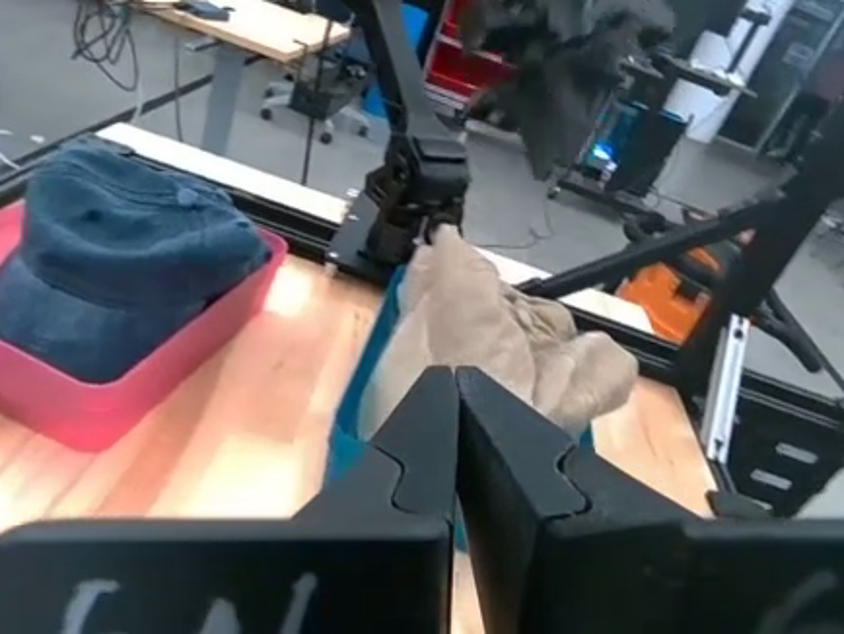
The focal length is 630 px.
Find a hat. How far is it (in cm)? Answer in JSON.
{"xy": [140, 246], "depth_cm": 45.5}
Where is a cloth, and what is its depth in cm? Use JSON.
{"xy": [491, 329], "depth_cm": 43.4}
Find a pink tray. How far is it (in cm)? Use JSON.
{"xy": [84, 413], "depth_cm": 38.1}
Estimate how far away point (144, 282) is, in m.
0.436
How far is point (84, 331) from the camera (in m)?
0.426
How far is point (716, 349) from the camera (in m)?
0.682
